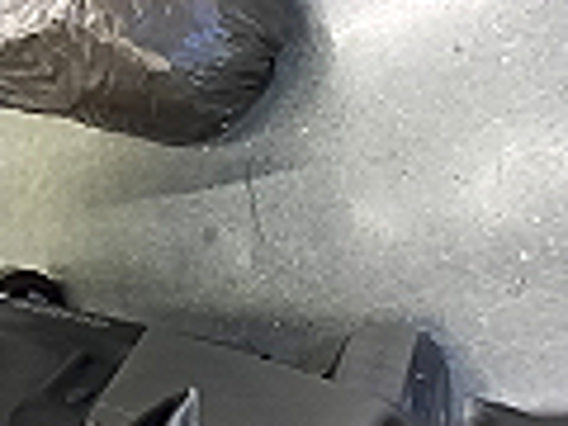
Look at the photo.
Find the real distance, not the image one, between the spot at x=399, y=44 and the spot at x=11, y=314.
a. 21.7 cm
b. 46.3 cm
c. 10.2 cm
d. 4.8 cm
b
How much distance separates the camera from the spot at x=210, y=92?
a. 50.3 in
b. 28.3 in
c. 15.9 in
c
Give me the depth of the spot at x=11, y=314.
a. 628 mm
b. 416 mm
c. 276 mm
b
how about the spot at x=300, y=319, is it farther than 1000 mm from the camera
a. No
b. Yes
a
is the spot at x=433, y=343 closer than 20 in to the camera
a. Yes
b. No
a
